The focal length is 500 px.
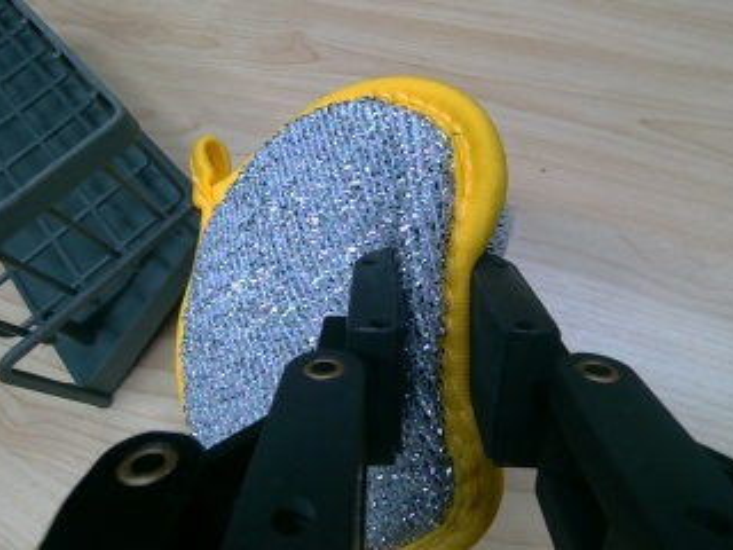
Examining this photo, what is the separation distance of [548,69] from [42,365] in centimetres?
28.3

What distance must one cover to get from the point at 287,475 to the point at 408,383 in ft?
0.131

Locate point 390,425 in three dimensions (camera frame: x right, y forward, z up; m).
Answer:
(0.004, 0.078, -0.024)

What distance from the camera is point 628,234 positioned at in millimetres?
206

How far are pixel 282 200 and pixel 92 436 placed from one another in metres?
0.162

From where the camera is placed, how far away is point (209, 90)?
288 mm

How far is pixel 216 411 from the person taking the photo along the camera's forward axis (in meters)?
0.130

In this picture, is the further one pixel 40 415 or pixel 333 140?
pixel 40 415

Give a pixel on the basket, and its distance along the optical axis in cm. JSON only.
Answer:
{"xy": [28, 216], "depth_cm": 14.0}

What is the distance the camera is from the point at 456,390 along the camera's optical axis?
0.088 m

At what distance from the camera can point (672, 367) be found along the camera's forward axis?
182mm

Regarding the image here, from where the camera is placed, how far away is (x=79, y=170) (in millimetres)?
142

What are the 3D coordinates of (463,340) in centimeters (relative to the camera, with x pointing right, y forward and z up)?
(1.8, 9.0, -1.2)

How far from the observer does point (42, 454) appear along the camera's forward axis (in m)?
0.218

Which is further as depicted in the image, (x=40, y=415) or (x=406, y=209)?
(x=40, y=415)

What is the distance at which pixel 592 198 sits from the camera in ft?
0.710

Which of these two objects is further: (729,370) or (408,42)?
(408,42)

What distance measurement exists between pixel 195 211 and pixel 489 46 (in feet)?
0.580
